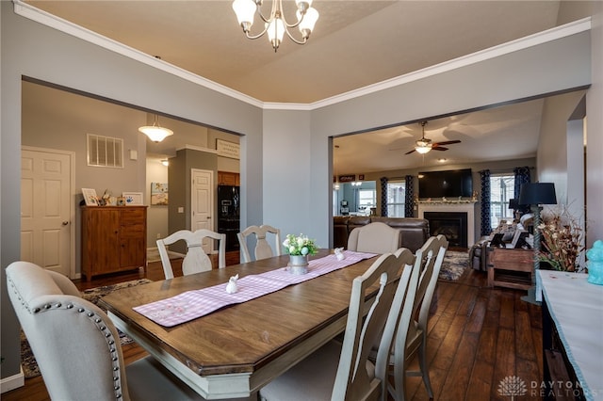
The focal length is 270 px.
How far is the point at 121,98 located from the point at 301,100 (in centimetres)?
329

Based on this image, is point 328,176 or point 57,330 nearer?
point 57,330

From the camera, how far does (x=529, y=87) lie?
7.48 ft

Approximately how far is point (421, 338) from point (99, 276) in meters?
4.89

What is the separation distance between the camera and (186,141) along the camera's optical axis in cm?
636

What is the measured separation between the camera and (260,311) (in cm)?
117

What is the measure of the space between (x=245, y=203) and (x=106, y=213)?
8.43 feet

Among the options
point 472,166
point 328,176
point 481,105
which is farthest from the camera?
point 472,166

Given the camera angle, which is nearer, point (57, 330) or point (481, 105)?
point (57, 330)

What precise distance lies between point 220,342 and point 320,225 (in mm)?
2789

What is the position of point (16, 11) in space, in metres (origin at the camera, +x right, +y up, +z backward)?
(-1.91, 1.27, -1.81)

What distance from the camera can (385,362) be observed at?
123cm

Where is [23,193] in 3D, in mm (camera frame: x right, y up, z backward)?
(-3969, 101, -3846)

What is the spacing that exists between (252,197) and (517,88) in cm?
295

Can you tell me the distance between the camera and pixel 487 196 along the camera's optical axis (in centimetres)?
810

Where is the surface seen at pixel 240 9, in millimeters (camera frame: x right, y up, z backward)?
(-392, 1231, -1741)

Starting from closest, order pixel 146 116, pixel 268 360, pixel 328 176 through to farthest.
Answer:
pixel 268 360 → pixel 328 176 → pixel 146 116

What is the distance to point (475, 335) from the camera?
244cm

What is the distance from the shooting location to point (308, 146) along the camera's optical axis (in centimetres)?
375

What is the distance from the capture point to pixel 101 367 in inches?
28.6

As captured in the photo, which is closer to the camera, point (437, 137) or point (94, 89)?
point (94, 89)

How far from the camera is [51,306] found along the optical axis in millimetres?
647

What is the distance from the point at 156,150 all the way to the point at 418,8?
18.9ft
